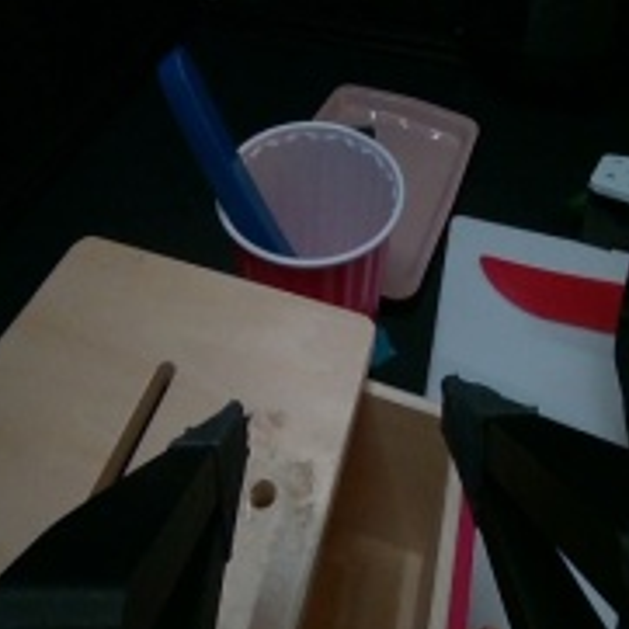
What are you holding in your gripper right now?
Nothing.
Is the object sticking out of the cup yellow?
No, it's blue.
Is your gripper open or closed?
Your gripper is open.
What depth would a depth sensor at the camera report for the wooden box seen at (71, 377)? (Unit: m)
About 0.195 meters
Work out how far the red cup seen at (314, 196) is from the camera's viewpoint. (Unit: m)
About 0.305 meters
